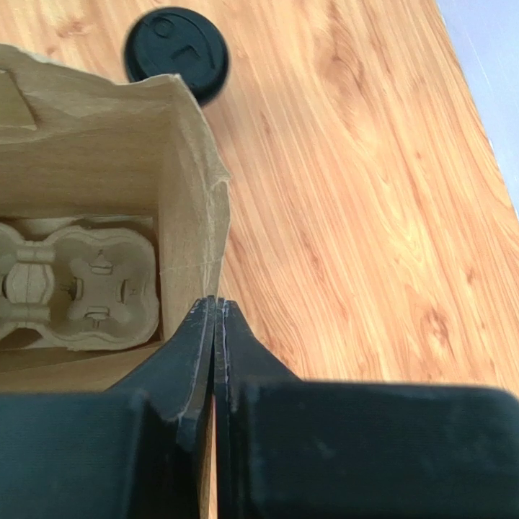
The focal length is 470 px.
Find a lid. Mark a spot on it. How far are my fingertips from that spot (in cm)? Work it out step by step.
Where the fingertips would meet: pixel (212, 311), depth ≈ 14.9 cm
Lid: pixel (176, 45), depth ≈ 37.2 cm
Ahead = object depth - fingertip depth = 37.2 - 14.9 = 22.3 cm
Right of the fingertips ≈ -2.9 cm
Down from the fingertips ≈ -18.8 cm
Total distance = √(ahead² + right² + down²) = √(22.3² + (-2.9)² + (-18.8)²) = 29.3 cm
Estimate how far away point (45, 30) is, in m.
0.457
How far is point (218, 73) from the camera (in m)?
0.378
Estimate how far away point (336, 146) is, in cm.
50.9
